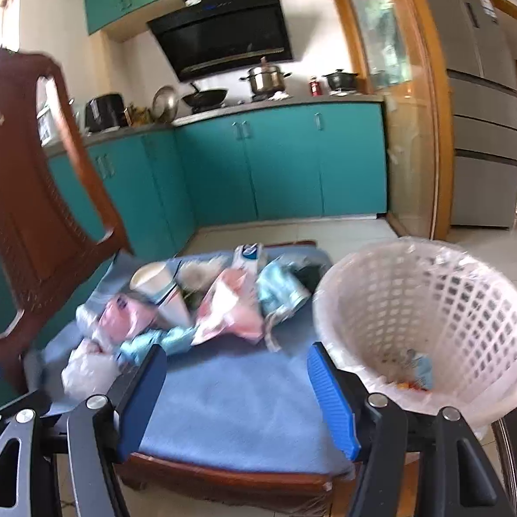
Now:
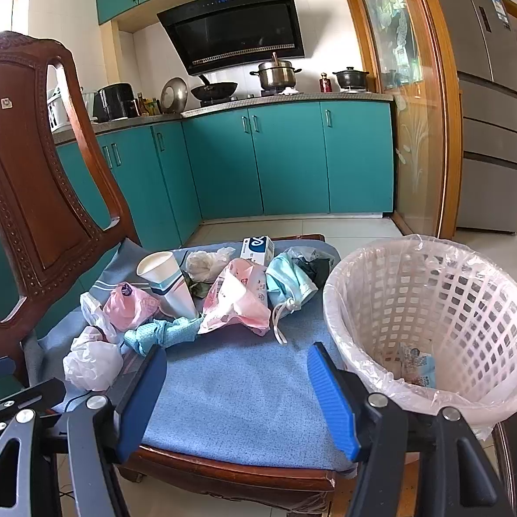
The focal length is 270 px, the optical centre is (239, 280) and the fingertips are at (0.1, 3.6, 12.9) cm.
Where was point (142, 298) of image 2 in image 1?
[137, 310]
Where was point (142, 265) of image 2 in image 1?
[136, 278]
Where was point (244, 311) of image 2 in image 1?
[236, 320]
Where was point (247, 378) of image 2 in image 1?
[242, 385]
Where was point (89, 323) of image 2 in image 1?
[86, 335]
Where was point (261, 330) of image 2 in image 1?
[254, 339]
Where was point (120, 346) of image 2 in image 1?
[117, 358]
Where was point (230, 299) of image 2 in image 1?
[223, 309]
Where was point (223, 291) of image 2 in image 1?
[215, 301]
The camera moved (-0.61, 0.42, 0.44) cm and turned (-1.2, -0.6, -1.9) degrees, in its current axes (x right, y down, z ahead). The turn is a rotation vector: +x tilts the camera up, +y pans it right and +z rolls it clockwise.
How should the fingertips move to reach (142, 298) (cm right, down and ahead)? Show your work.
Match in image 1: (137, 310)
Lens distortion: small
Corrected for the turn = (137, 310) rotated by (1.2, 0.6, 1.9) degrees = (140, 301)
Shift in y = 301 - 298 = 3 px, too small to triangulate
Estimated depth ~ 32.0 cm
Right of the camera ~ -12.1 cm
Down from the camera ~ 2.3 cm
Offset = (right, down, depth) - fingertips = (-12.1, 2.3, 32.0) - (0.1, 3.6, 12.9) = (-12.2, -1.3, 19.1) cm
Between the fingers? no
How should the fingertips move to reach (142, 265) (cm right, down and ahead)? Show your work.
Match in image 1: (136, 278)
Lens distortion: small
Corrected for the turn = (136, 278) rotated by (1.2, 0.6, 1.9) degrees = (139, 269)
Shift in y = 269 - 265 = 4 px, too small to triangulate
Estimated depth ~ 33.9 cm
Right of the camera ~ -12.8 cm
Down from the camera ~ -1.9 cm
Offset = (right, down, depth) - fingertips = (-12.8, -1.9, 33.9) - (0.1, 3.6, 12.9) = (-12.9, -5.5, 21.0) cm
Between the fingers? no
